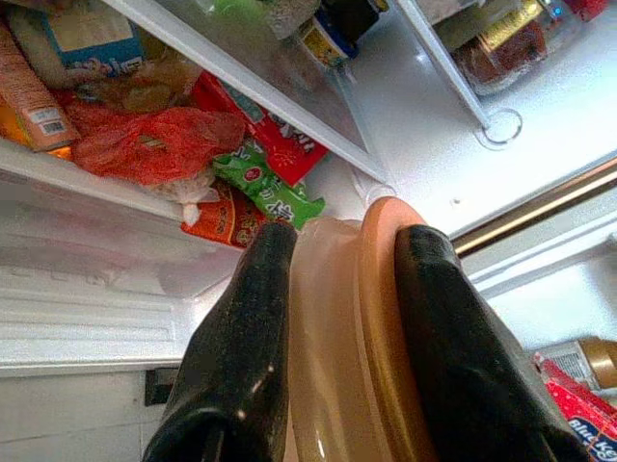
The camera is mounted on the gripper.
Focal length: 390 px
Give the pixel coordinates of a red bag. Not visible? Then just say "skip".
column 154, row 144
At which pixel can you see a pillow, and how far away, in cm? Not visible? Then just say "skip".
skip
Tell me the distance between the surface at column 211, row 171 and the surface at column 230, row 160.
2.9 cm
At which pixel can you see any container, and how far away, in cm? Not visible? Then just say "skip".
column 358, row 337, 7.1 cm
